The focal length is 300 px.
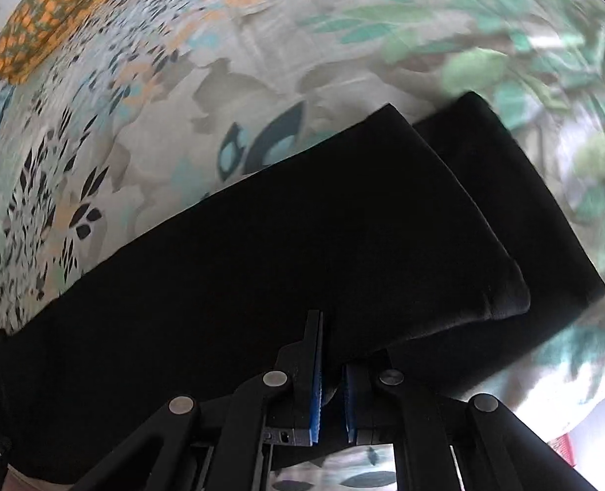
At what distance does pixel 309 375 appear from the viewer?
3.11 inches

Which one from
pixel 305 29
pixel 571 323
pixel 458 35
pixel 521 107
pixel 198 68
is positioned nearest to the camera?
pixel 571 323

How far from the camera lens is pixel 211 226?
6.95 inches

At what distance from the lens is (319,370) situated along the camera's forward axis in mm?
82

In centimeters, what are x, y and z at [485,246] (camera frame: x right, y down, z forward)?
(7.8, 0.1, 11.2)

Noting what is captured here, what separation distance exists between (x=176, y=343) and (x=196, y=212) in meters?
0.081

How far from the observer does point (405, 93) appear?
163mm

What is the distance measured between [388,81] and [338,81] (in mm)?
34

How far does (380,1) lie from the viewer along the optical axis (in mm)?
191

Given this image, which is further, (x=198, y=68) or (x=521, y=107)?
(x=198, y=68)

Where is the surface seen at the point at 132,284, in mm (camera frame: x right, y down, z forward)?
(-120, 28, 189)

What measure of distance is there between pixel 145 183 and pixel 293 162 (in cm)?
13.8

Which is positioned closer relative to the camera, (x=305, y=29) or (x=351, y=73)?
(x=351, y=73)

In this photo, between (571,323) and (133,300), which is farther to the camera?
(133,300)

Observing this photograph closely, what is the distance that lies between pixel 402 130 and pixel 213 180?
124 mm

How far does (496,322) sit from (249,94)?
217 millimetres

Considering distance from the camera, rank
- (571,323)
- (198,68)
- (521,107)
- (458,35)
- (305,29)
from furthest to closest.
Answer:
(198,68)
(305,29)
(458,35)
(521,107)
(571,323)

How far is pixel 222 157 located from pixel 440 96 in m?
0.148

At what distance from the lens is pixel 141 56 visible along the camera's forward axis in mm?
297

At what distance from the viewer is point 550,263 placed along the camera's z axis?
100mm

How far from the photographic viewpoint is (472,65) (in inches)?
5.94

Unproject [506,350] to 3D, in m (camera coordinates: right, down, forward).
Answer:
(0.086, 0.046, 0.103)

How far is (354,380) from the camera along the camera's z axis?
7.8cm
